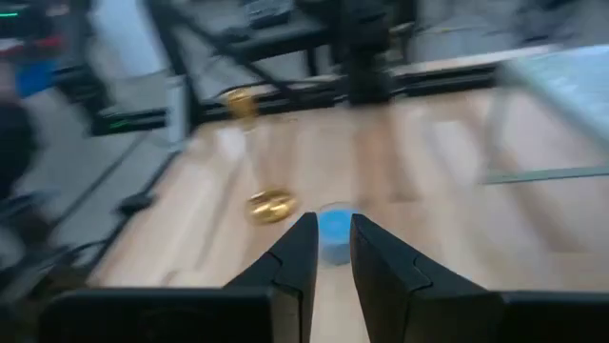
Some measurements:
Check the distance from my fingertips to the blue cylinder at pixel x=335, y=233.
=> About 0.204 m.
